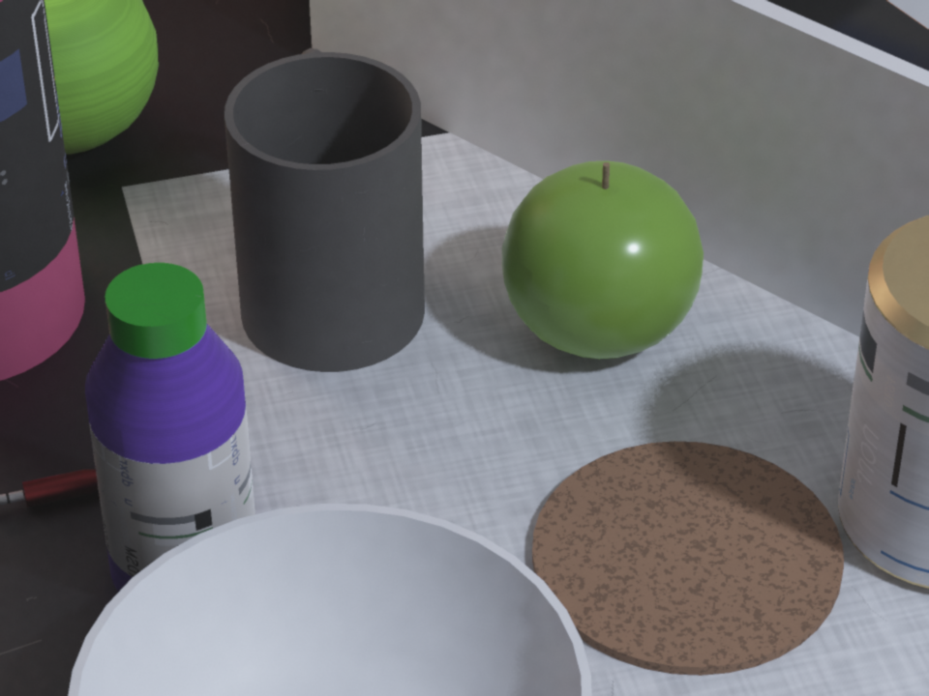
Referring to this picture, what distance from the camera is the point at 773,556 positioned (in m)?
0.857

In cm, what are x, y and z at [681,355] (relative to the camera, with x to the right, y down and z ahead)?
(7.9, 0.3, 93.8)

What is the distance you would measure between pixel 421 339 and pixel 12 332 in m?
0.149

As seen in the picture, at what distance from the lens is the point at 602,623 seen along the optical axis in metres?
0.835

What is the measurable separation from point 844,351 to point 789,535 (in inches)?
3.99

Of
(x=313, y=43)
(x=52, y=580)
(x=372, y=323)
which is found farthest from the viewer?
(x=313, y=43)

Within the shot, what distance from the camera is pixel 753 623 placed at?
2.738ft

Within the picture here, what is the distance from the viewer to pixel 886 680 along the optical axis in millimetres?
822

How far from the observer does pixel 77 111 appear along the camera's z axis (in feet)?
3.241

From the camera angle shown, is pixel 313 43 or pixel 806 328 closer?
pixel 806 328

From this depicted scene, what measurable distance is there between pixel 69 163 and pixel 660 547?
31.1 centimetres

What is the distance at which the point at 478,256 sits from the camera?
980mm

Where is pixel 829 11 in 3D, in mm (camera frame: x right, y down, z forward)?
(154, -142, 1082)

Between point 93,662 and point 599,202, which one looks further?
point 599,202

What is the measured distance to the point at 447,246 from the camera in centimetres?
98.4

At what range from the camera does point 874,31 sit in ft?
3.513

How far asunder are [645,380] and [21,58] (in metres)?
0.250
